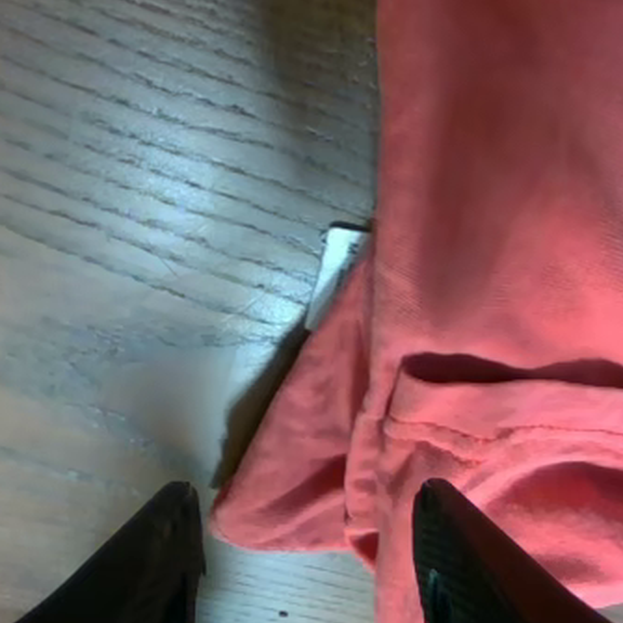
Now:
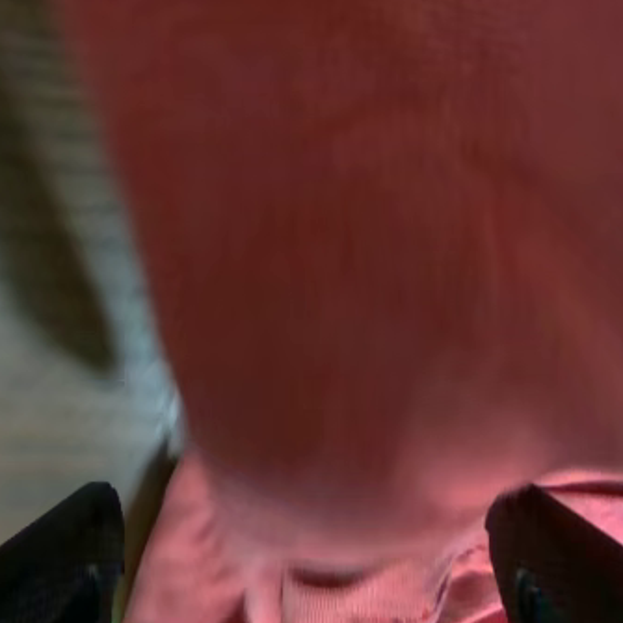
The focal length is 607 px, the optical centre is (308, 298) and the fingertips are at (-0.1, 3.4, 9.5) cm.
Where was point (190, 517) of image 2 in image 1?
[316, 370]
